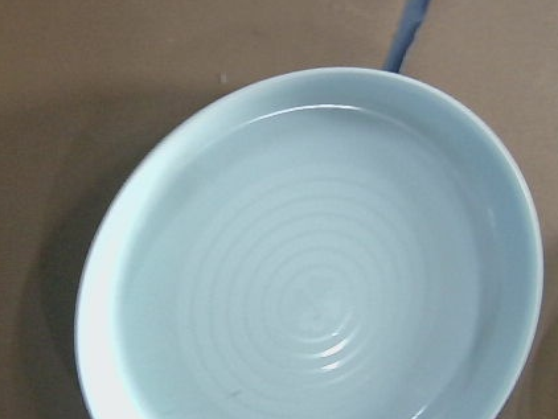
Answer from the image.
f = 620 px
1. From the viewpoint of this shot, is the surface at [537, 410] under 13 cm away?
No
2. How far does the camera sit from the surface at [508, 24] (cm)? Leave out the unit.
27.1
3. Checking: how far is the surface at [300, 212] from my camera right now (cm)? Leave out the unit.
24.9
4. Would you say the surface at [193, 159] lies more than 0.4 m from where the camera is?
No
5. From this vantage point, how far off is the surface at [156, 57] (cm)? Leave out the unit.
23.4
